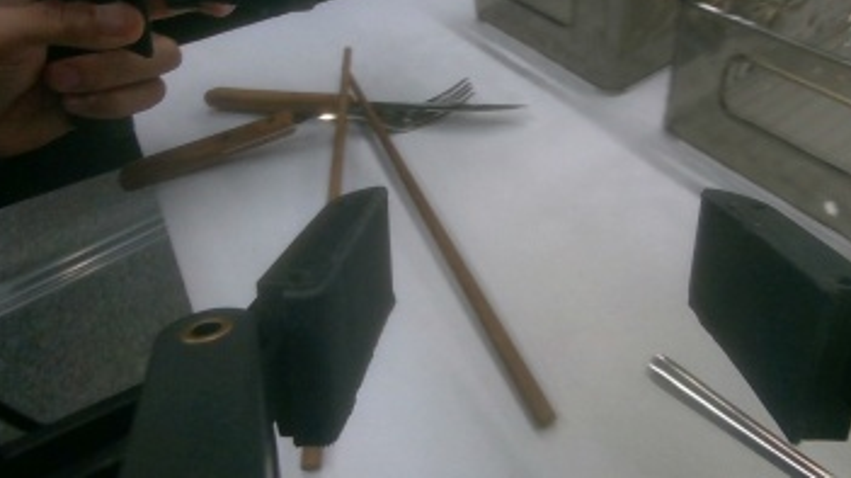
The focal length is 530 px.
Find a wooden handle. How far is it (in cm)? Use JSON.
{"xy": [204, 154], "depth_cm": 29.0}
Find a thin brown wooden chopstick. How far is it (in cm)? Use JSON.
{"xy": [532, 394], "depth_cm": 18.6}
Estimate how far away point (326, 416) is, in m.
0.071
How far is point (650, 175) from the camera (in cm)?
26.6
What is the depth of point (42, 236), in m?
1.209
